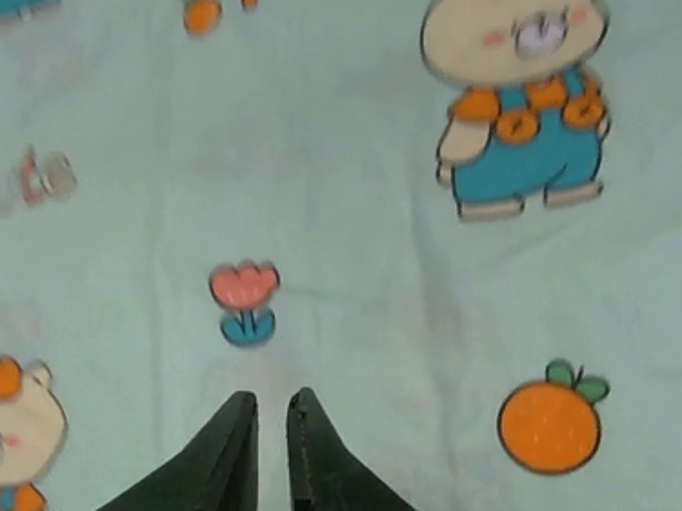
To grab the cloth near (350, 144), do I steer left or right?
Right
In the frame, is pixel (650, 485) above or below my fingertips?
Below
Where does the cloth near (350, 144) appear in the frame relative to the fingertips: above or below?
Above
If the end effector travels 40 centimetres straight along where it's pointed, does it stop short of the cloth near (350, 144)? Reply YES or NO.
NO
